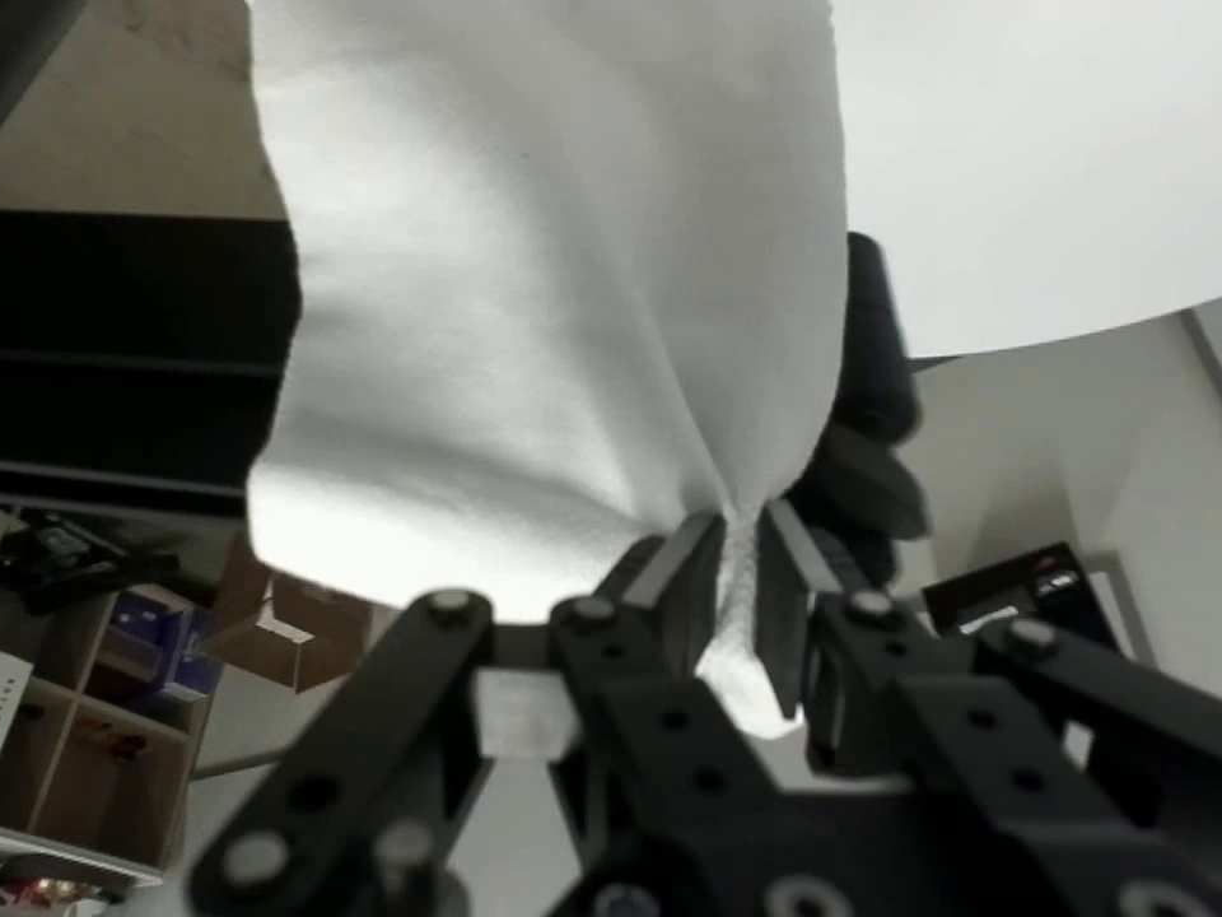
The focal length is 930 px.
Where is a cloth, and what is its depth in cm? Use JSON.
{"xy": [536, 256], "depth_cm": 17.2}
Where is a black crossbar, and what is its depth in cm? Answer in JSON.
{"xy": [79, 307], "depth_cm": 22.2}
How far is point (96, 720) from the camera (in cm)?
240.0
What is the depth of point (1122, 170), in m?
0.623
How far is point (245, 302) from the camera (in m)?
0.214
